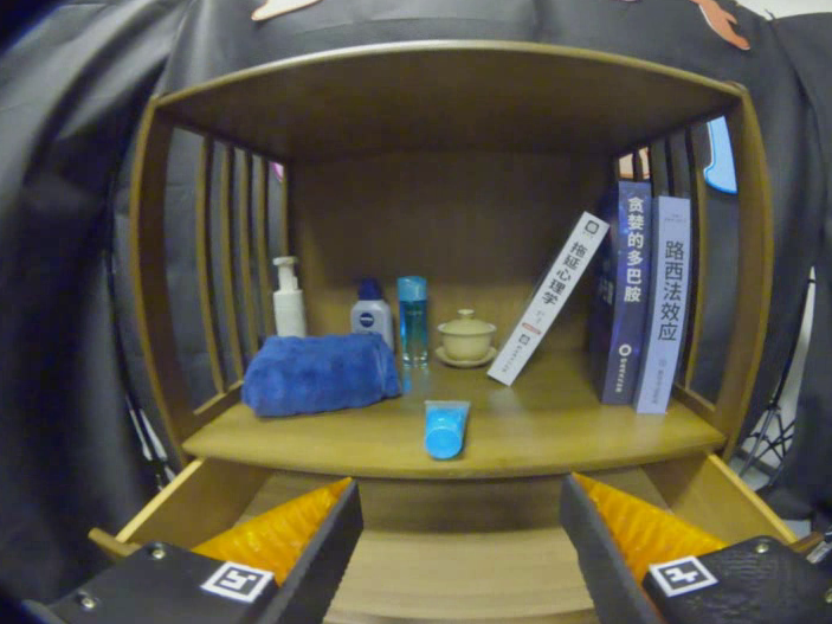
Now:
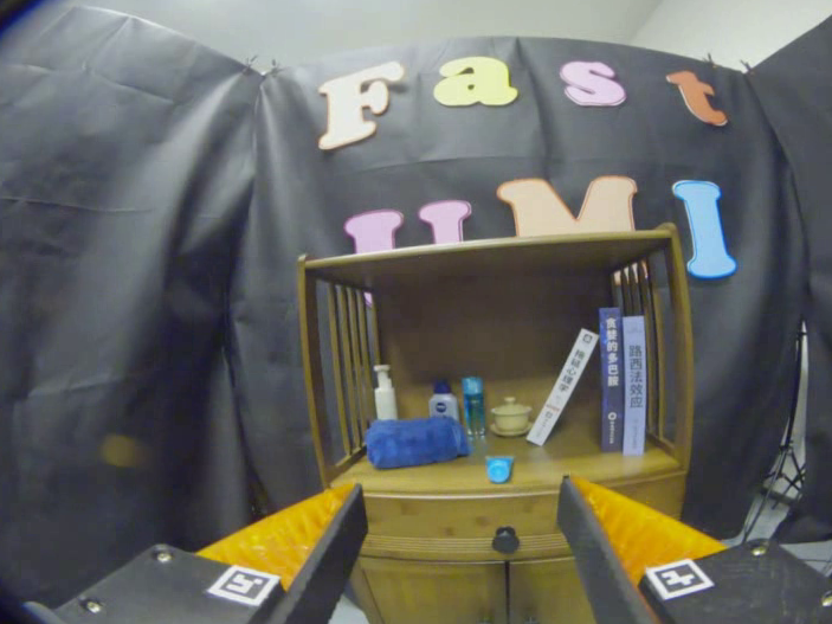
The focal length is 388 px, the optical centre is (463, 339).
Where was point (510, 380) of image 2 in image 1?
[469, 286]
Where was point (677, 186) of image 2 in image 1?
hidden
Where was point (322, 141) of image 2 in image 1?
[257, 13]
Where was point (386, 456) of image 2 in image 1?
[269, 397]
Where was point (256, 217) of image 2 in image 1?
[163, 94]
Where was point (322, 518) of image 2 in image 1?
on the gripper
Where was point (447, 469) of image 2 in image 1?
[364, 423]
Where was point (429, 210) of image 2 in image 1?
hidden
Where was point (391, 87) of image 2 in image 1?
out of view
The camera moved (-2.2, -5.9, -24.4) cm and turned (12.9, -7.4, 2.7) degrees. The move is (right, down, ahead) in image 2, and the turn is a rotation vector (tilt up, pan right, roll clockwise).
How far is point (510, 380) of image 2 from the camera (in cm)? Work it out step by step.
In image 1: (469, 286)
Lens distortion: small
Corrected for the turn = (469, 286) rotated by (-12.9, 7.4, -2.7) degrees = (519, 372)
Shift in x = 519 − 510 = 9 px, too small to triangulate
Depth by eye ≈ 85.9 cm
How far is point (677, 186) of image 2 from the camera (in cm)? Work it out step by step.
In image 1: hidden, so can't triangulate
Depth by eye ≈ 86.4 cm
